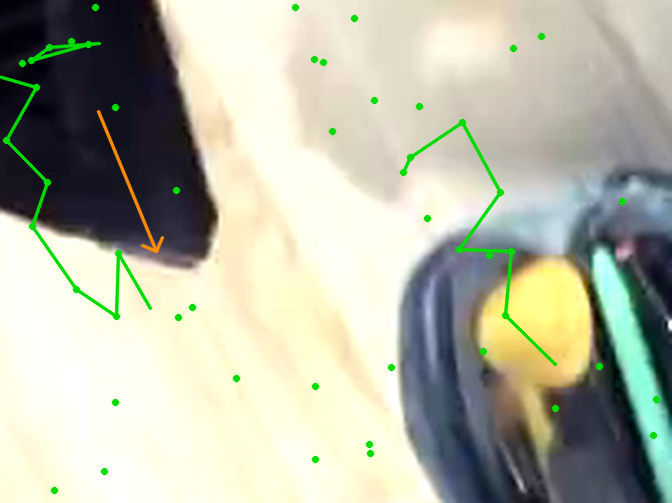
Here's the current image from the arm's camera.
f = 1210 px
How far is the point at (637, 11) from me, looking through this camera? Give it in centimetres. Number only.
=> 40.2
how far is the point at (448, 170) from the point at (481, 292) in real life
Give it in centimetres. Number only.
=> 5.3
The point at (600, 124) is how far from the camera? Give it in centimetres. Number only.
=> 40.5
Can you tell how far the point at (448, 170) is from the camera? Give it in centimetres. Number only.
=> 42.3
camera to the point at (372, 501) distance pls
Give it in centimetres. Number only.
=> 43.3
